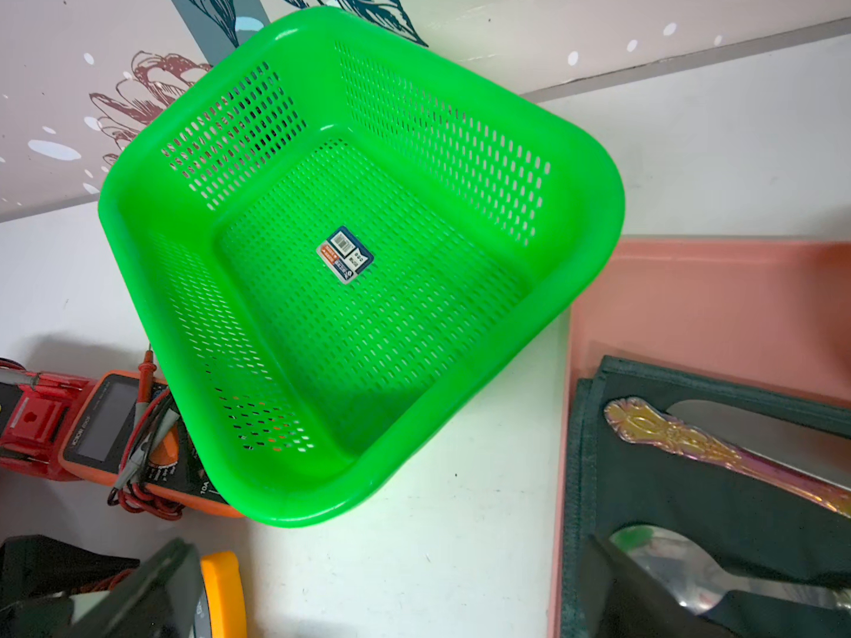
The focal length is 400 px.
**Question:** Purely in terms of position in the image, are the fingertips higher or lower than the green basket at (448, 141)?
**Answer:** lower

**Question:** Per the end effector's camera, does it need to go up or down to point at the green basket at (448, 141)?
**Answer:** up

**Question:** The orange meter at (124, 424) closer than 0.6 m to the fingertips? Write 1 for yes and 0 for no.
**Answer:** 1

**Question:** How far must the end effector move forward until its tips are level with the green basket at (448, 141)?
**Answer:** 0.271 m

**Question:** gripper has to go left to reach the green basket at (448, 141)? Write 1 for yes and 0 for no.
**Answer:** 0

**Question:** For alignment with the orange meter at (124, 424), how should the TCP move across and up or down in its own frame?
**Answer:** 0.205 m to the left, 0.109 m down

